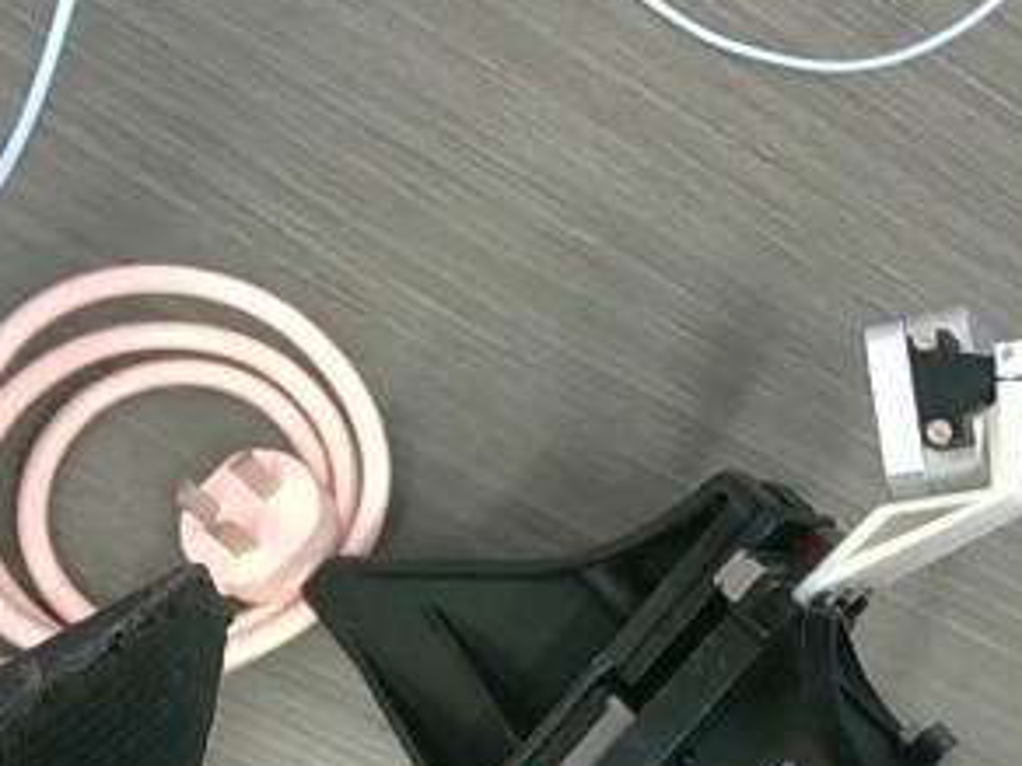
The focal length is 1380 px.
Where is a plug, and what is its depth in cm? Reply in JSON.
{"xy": [257, 519], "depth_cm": 34.4}
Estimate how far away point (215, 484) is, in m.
0.348
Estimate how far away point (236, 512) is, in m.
0.345
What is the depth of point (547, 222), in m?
0.395
